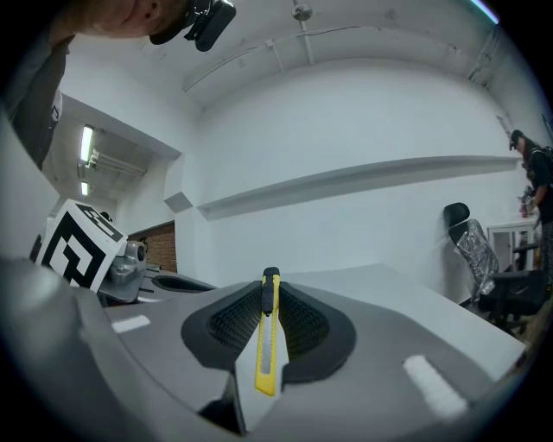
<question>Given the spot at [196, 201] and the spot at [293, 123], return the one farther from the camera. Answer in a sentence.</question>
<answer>The spot at [196, 201] is deeper.</answer>
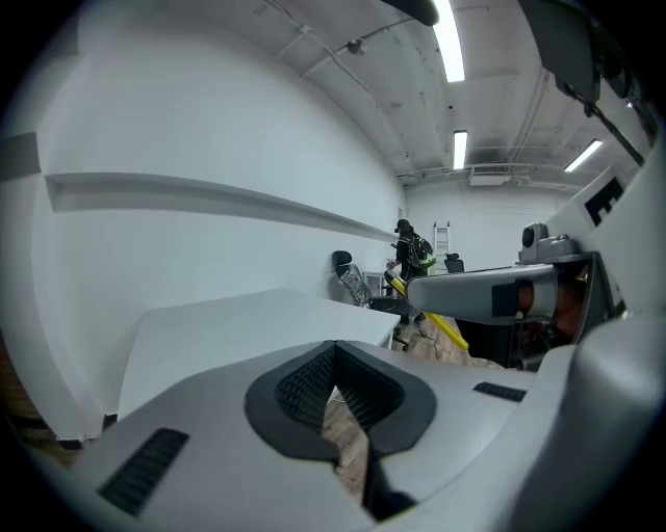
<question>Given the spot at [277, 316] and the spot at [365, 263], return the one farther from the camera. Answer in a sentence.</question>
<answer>The spot at [365, 263] is deeper.</answer>
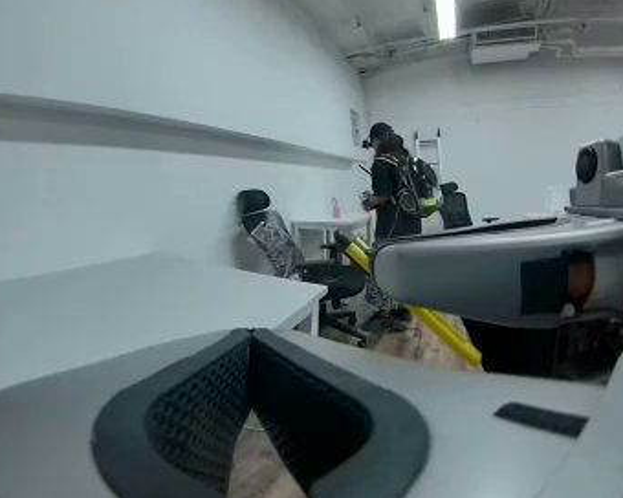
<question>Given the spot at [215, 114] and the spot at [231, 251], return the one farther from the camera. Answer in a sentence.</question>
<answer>The spot at [231, 251] is deeper.</answer>
